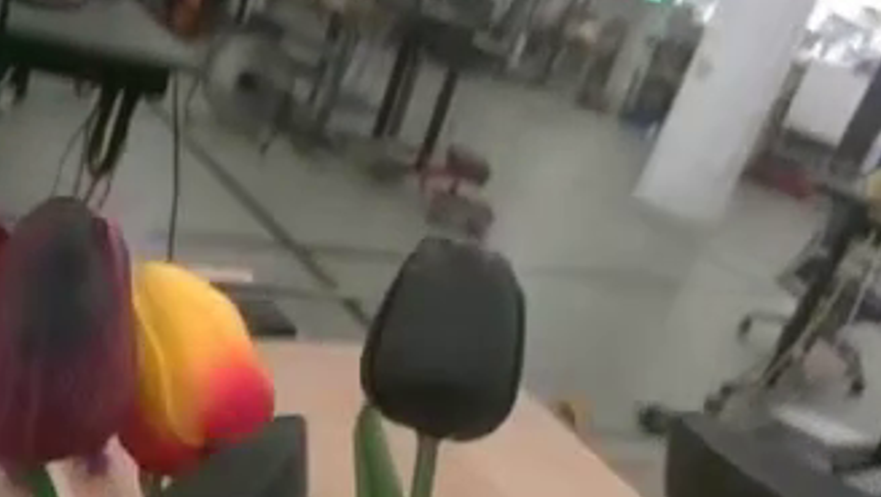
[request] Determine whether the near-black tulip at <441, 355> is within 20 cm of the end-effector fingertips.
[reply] Yes
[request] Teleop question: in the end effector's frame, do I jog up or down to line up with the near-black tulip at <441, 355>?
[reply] Down
